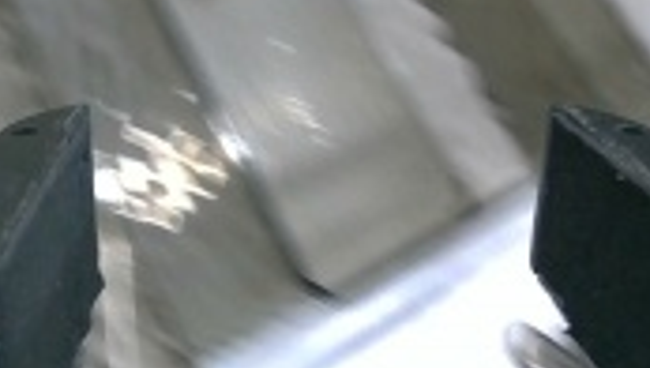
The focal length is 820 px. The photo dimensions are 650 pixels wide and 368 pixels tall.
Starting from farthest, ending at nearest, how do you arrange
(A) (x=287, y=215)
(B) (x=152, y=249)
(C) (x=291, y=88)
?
(C) (x=291, y=88)
(A) (x=287, y=215)
(B) (x=152, y=249)

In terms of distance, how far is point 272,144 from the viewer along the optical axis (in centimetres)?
30.5

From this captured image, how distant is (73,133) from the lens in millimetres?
88

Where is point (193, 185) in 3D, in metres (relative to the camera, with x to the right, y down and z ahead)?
(-0.046, 0.000, 0.280)

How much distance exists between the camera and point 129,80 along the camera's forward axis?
0.921 feet

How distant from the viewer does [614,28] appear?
33.1 cm

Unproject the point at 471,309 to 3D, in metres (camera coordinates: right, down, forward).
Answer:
(0.056, 0.048, 0.329)

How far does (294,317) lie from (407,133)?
3.99 inches

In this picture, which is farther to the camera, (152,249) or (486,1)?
(486,1)

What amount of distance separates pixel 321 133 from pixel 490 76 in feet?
0.323

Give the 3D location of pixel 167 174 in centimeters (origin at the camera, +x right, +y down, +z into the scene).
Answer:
(-5.4, -0.3, 27.5)

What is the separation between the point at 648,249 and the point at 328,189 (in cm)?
23.0

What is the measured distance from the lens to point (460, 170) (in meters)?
0.355

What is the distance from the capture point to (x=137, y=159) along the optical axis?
271mm

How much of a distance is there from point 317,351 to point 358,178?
0.235 feet

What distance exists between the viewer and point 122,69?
0.281 meters

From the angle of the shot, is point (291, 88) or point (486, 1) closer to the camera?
point (291, 88)

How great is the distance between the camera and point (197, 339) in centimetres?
25.8

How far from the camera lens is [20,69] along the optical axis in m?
0.258

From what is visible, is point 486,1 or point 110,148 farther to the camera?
point 486,1

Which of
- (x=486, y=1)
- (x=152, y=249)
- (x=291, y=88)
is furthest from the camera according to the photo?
(x=486, y=1)

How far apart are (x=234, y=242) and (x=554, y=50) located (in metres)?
0.164

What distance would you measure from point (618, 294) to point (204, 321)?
0.189 m
